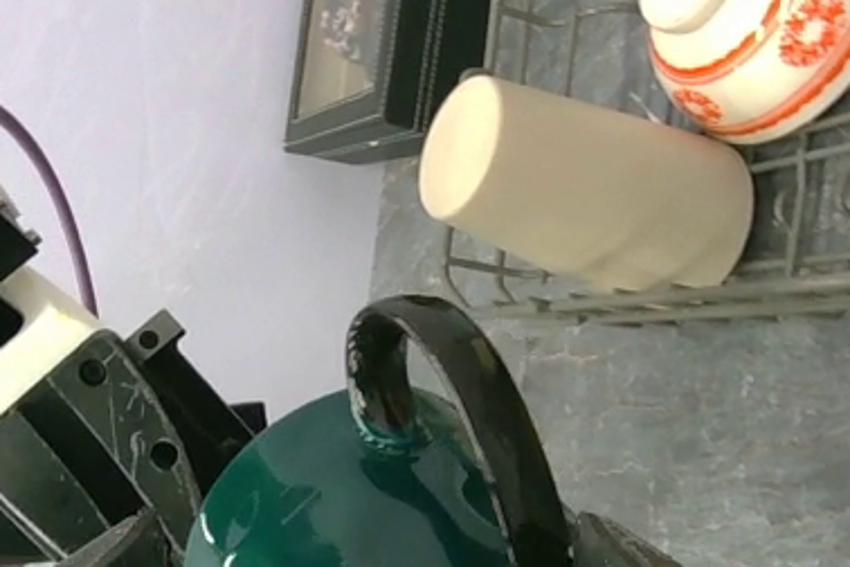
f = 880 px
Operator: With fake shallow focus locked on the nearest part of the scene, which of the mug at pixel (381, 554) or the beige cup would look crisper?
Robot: the mug
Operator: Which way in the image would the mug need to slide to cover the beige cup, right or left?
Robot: right
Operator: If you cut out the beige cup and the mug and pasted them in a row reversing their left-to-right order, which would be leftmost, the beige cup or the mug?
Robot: the beige cup
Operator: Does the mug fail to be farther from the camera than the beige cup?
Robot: yes
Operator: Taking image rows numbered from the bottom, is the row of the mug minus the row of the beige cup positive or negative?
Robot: negative
